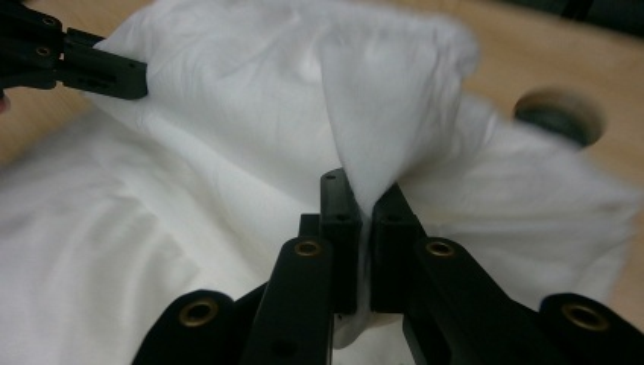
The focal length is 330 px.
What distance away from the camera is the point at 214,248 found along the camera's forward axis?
194 mm

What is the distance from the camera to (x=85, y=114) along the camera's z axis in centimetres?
28.2

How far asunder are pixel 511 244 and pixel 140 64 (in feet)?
0.688

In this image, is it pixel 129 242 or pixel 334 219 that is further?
pixel 129 242

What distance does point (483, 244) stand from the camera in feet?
0.507

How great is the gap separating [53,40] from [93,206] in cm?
11.1

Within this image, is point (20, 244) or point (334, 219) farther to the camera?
point (20, 244)

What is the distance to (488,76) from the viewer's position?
0.762ft

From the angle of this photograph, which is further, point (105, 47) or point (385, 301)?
point (105, 47)

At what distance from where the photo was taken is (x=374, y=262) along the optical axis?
0.080m

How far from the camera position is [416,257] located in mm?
70

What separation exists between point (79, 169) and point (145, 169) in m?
0.061

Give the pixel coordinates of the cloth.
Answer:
[380, 130]

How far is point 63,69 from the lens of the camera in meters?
0.164

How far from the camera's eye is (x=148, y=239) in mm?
209

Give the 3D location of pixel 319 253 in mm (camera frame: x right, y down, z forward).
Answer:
(0, 15, 71)

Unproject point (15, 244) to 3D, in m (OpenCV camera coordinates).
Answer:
(-0.206, 0.042, 0.222)
